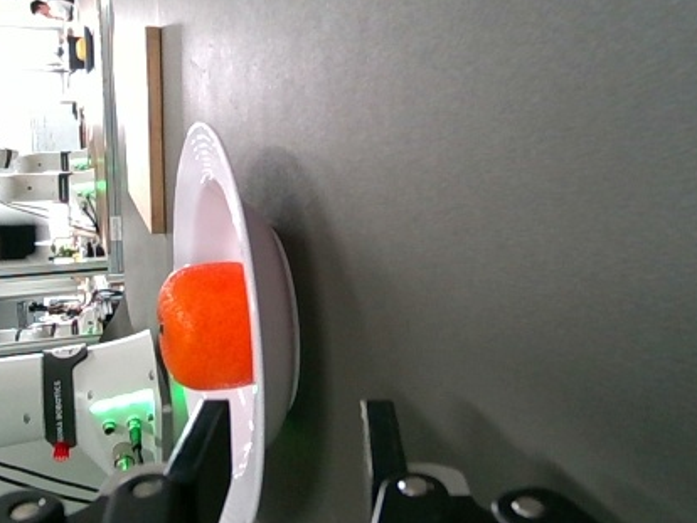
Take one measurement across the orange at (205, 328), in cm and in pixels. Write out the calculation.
Actual size ≈ 6.1 cm
Edge pixels: (198, 265), (212, 389)
Apparent size = √((212 − 198)² + (389 − 265)²) = 125 px
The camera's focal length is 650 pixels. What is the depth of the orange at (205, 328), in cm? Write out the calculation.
Distance = focal length × actual size / apparent size = 650 × 6.1 / 125 = 31.7 cm
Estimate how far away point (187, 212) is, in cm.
40.8
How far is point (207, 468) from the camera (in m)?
0.143
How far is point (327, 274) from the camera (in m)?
0.275
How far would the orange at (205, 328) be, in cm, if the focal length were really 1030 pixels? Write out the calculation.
Distance = focal length × actual size / apparent size = 1030 × 6.1 / 125 = 50.3 cm
